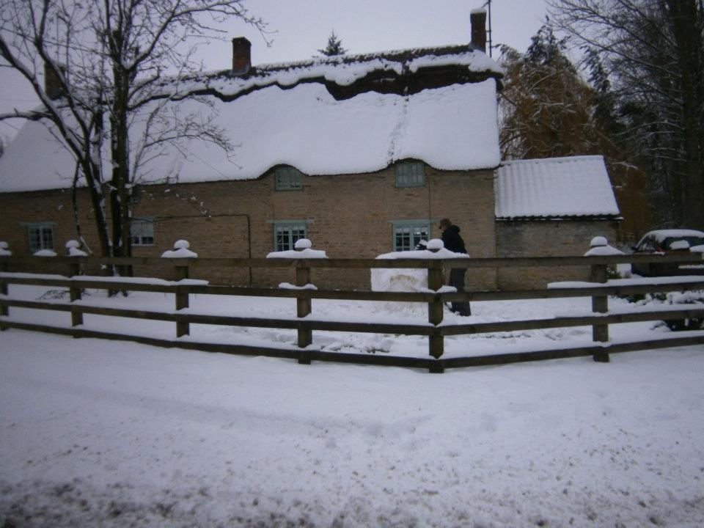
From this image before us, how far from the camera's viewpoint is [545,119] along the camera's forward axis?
2298cm

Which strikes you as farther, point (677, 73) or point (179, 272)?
point (677, 73)

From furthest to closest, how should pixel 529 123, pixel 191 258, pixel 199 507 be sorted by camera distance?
pixel 529 123 → pixel 191 258 → pixel 199 507

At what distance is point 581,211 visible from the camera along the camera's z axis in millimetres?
13539

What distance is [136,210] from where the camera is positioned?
16.3m

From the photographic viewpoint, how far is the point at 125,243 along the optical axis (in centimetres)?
1244

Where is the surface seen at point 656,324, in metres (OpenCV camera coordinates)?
(4.59, 0.91, 6.38)

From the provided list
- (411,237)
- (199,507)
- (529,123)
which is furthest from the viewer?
(529,123)

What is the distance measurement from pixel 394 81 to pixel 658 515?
53.8ft

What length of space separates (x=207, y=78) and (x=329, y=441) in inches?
756

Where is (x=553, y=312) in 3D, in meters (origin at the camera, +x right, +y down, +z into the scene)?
(4.48, 1.09, 9.43)

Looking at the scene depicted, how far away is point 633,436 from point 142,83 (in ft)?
45.8

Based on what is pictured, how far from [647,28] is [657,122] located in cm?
326

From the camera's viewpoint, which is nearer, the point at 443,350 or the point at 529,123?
the point at 443,350

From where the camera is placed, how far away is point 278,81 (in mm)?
17531

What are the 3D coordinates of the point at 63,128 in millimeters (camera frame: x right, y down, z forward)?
(-7837, -3675, 11500)

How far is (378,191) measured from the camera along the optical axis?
47.2ft

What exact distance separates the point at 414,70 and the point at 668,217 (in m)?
23.3

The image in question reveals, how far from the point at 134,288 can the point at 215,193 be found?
10.6 metres

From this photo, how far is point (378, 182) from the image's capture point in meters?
14.4

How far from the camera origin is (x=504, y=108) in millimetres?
24703

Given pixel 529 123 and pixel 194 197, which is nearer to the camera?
pixel 194 197

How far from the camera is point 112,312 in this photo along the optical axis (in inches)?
225
